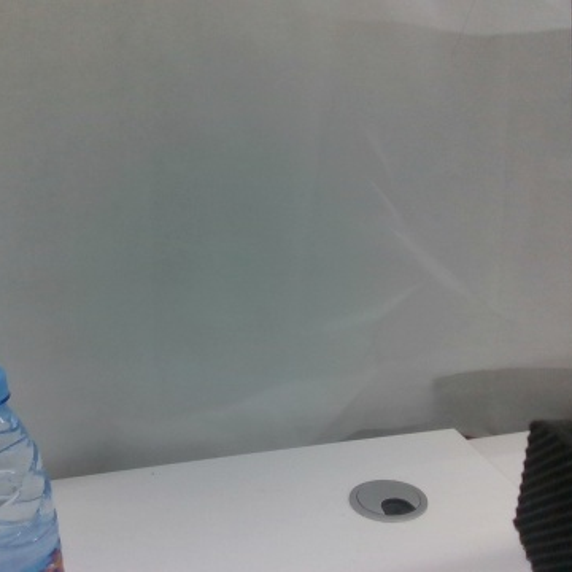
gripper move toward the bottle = left 0.107 meters; down 0.170 meters; forward 0.188 meters
